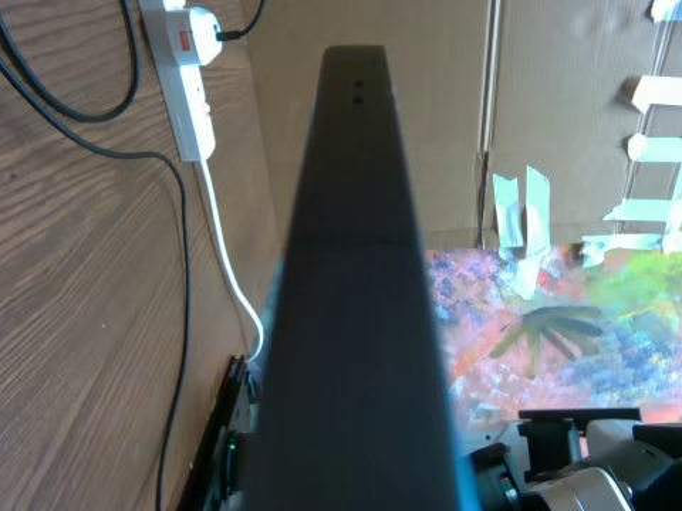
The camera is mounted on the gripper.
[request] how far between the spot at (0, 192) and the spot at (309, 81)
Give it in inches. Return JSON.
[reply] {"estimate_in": 26.3}
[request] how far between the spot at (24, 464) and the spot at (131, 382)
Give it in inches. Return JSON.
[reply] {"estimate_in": 4.7}
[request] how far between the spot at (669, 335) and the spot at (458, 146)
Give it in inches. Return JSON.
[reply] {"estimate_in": 30.1}
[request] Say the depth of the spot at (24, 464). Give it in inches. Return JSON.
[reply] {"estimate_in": 10.9}
